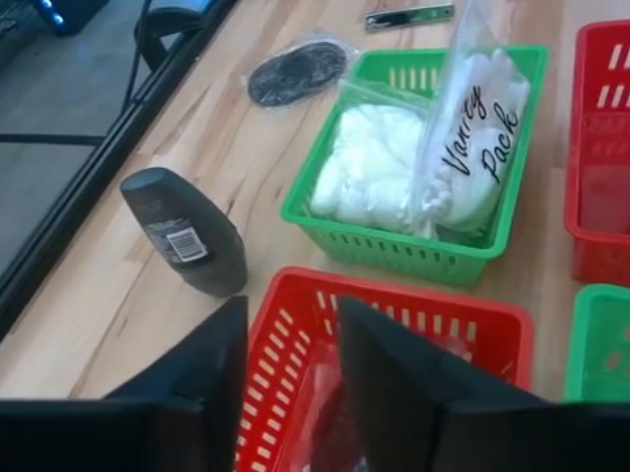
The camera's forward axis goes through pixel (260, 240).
**Question:** Determine where the silver nail clipper lies with respect to the gripper's fingertips, reporting x, y, z in metres with camera axes x right, y up, z forward.
**Answer:** 0.119, 0.235, 0.301

**Question:** If the gripper had to move its fingertip point to the white packet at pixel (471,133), what x, y, z displacement in metres along the camera axes (x right, y up, z forward) would that be?
**Answer:** 0.091, 0.070, 0.092

**Question:** I'm trying to figure out where the dark bottle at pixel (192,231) is compared to the tips of the gripper fingers. Can you give me x, y, z in metres? The axes follow the camera: x right, y up, z forward.
**Answer:** -0.047, 0.024, 0.122

